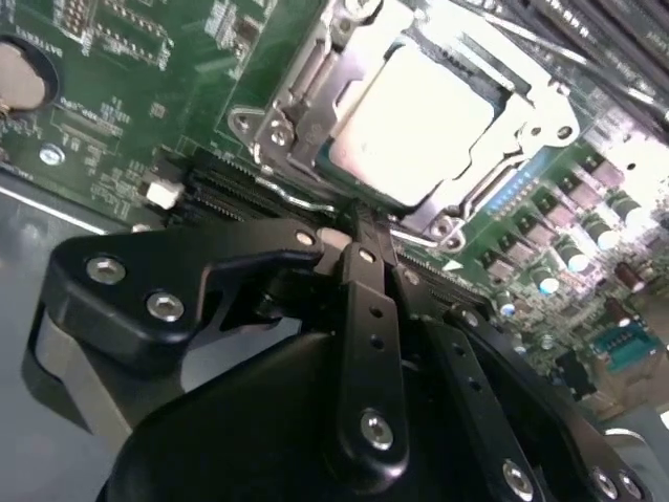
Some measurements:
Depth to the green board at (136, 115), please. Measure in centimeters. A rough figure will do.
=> approx. 14 cm
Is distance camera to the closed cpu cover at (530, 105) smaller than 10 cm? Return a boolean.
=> false
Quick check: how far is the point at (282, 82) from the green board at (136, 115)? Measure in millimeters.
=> approx. 51 mm
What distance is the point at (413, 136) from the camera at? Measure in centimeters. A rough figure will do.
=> approx. 13 cm
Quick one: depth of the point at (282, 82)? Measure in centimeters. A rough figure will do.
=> approx. 13 cm
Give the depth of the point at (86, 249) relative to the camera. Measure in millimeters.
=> approx. 72 mm
